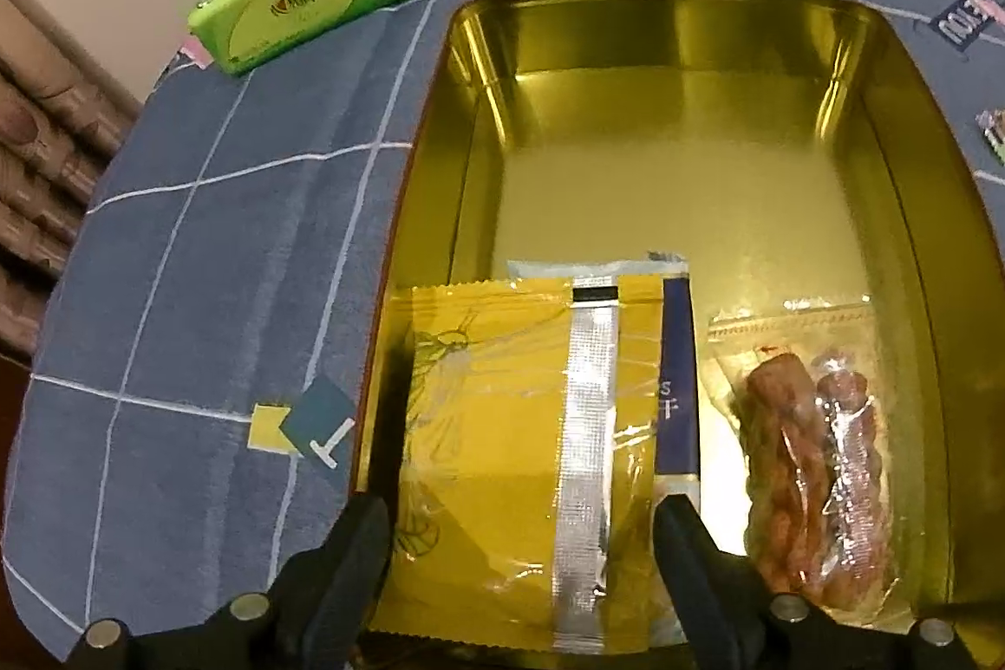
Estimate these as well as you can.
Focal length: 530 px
### How much jaw opening does the yellow snack packet near column 520, row 367 require? I need it in m. Tell me briefly.
Probably around 0.064m.

### Where along the depth axis is the yellow snack packet near column 520, row 367, counting from the camera? I need it in m. Answer in a sentence.
It's about 0.139m away.

### Between the yellow snack packet near column 520, row 367 and the gold tin tray near column 761, row 133, how far is it? I need it in m. Answer in a sentence.
My estimate is 0.143m.

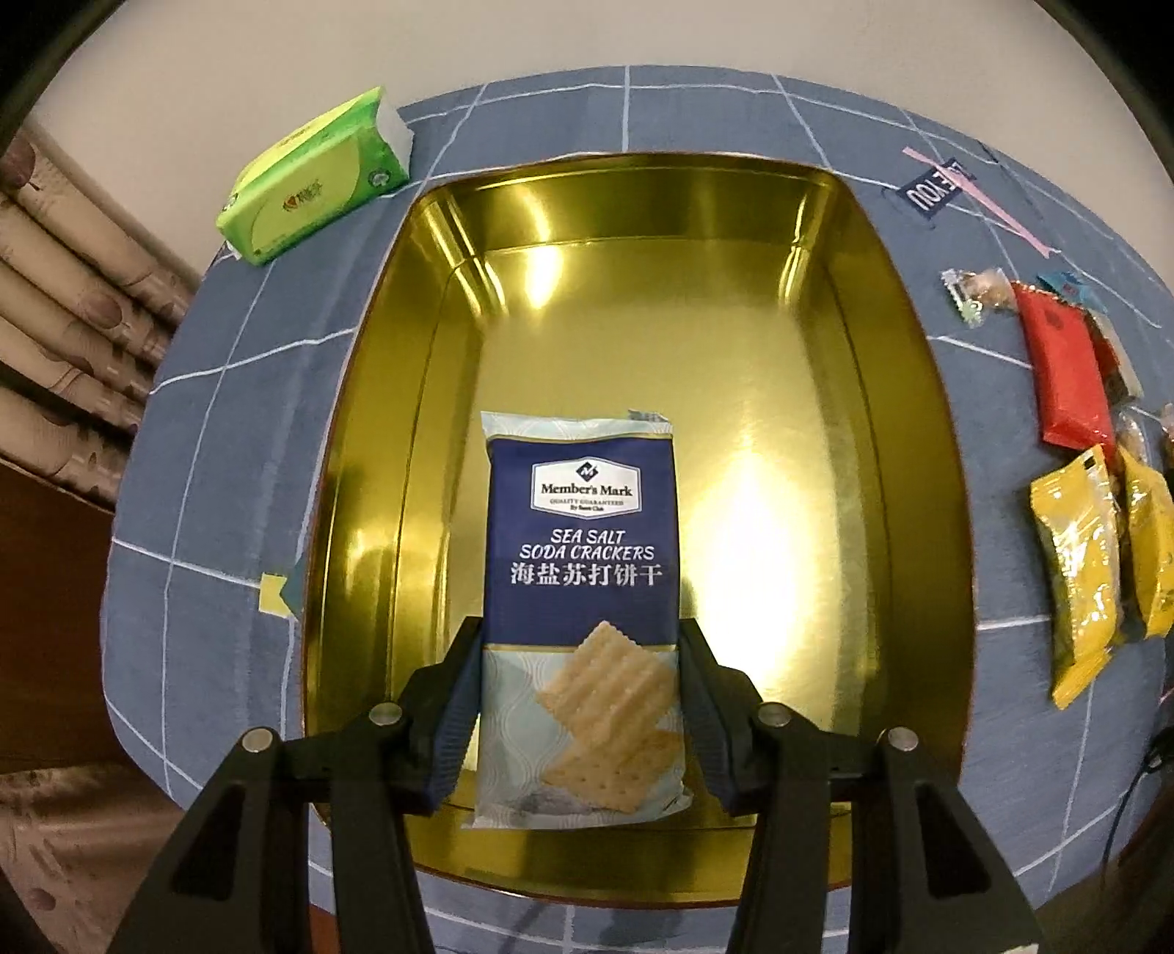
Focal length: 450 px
### How much jaw opening does the cracker packet near column 580, row 743 require? I need it in m. Tell me briefly.
Probably around 0.049m.

### Where along the depth axis is the cracker packet near column 580, row 743, counting from the camera? I need it in m. Answer in a sentence.
It's about 0.099m away.

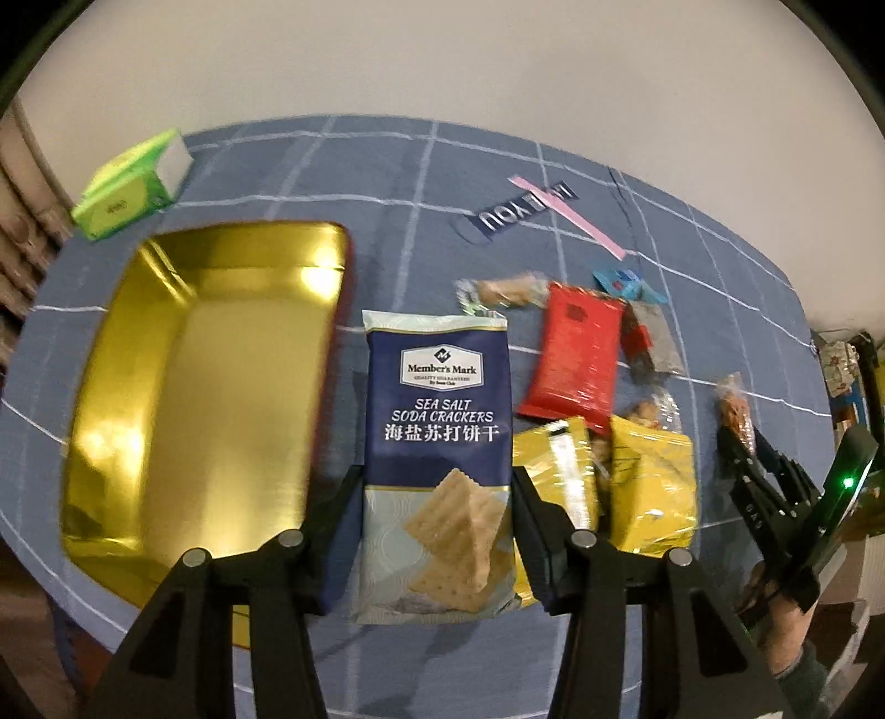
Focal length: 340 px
### Where along the depth axis is the cracker packet near column 437, row 535, counting from the camera? I need it in m. Answer in a sentence.
It's about 0.102m away.

